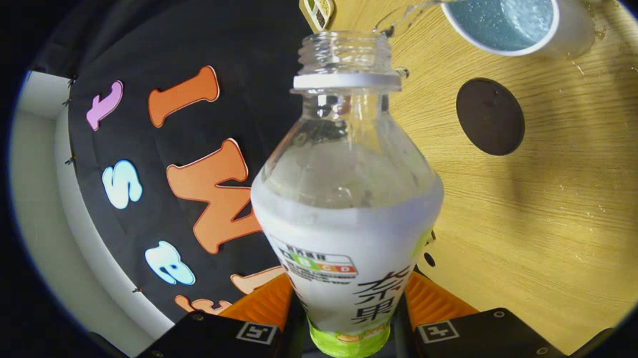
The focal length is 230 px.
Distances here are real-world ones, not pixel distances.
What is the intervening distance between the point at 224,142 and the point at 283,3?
0.597 meters

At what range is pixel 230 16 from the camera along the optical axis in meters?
0.590

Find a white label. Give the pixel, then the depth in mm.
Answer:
(347, 219), 57 mm

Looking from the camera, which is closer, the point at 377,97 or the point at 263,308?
the point at 377,97

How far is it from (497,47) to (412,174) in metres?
0.116

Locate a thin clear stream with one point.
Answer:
(414, 11)

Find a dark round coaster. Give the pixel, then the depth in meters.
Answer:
(490,117), 0.191 meters

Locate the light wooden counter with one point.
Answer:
(573, 203)

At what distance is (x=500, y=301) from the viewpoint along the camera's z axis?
259mm

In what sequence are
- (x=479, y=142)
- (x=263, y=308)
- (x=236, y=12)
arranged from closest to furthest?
(x=263, y=308), (x=479, y=142), (x=236, y=12)

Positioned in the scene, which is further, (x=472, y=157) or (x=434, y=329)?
(x=472, y=157)

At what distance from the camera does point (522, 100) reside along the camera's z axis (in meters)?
0.142

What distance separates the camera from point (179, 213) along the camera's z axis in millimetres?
684

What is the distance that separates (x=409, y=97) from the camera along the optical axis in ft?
1.052

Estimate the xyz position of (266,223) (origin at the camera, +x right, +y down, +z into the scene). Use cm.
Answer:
(-1.6, 1.5, 6.8)

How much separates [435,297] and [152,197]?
0.871m

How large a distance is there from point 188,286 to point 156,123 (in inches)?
27.48

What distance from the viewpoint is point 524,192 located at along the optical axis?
0.180m

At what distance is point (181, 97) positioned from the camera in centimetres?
62.9

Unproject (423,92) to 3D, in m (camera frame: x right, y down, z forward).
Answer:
(0.143, -0.140, 0.284)

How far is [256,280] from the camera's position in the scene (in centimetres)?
73.4
